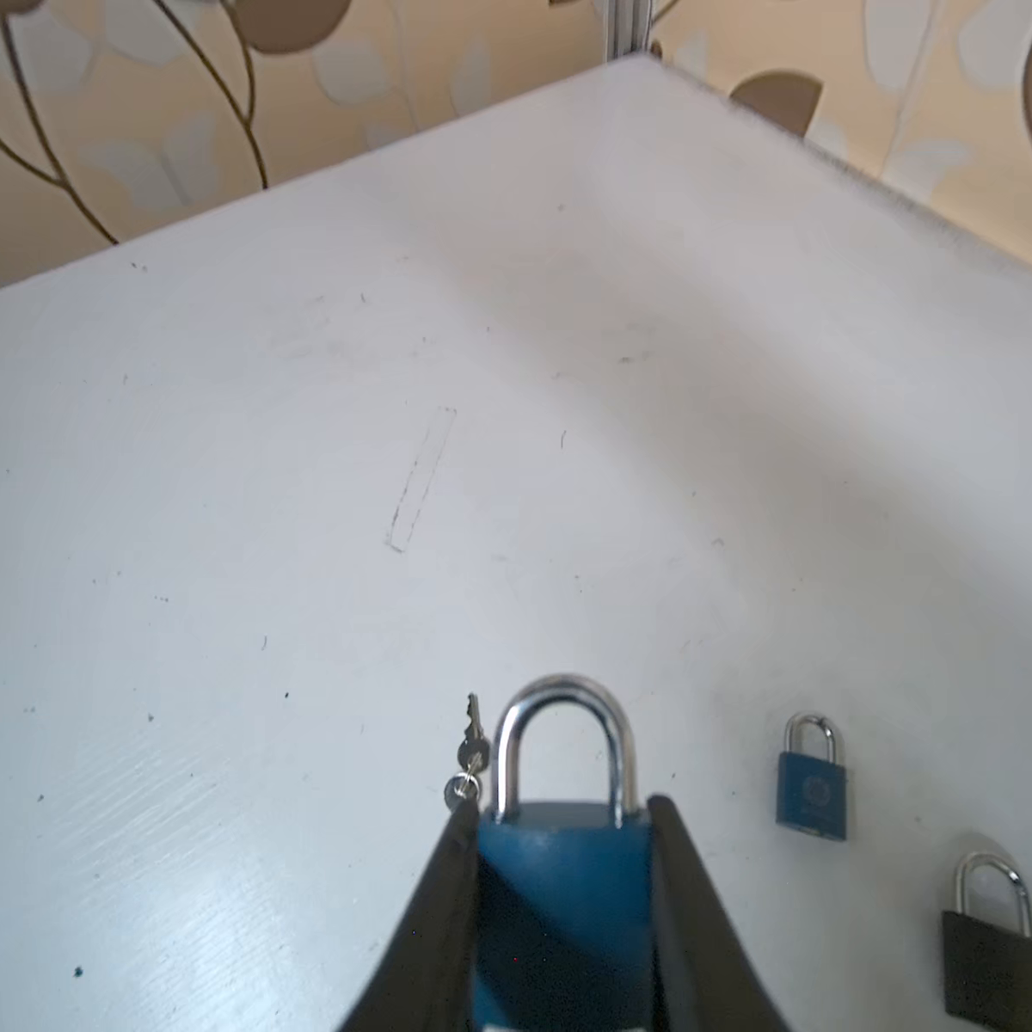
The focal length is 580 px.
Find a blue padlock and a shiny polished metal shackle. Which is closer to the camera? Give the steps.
Blue padlock: at (807, 776), depth ≈ 22.4 cm
Shiny polished metal shackle: at (577, 690), depth ≈ 10.2 cm
Depths: 10.2 < 22.4
Closer: shiny polished metal shackle
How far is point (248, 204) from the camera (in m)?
0.459
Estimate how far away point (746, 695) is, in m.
0.249
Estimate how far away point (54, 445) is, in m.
0.331
